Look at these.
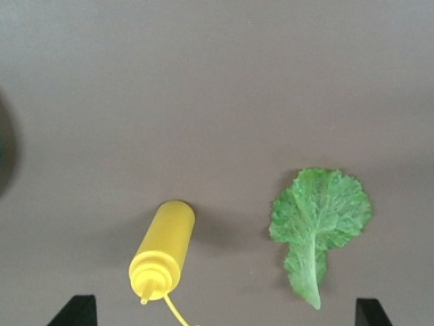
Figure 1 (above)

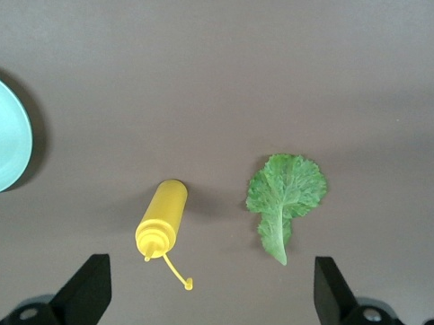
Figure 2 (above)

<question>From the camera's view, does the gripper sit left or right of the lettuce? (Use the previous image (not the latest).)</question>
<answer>left</answer>
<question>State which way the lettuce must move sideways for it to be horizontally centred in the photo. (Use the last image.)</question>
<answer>left</answer>
